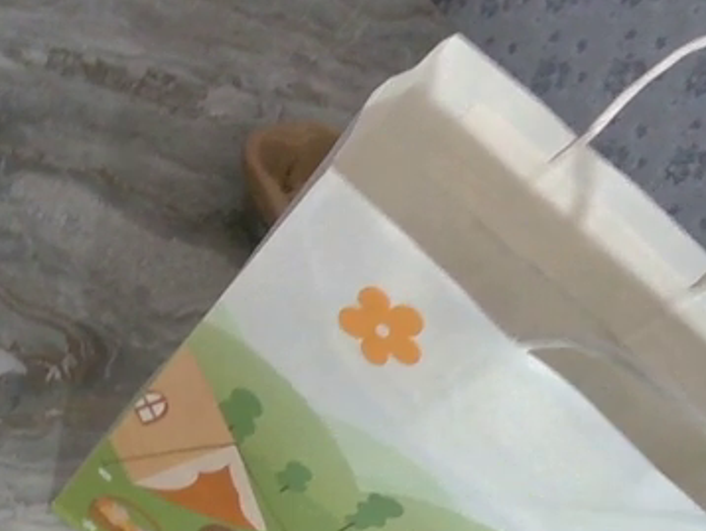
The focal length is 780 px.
(1) Which one is closer up, pixel (442, 184) or pixel (344, 411)?
Solution: Pixel (344, 411)
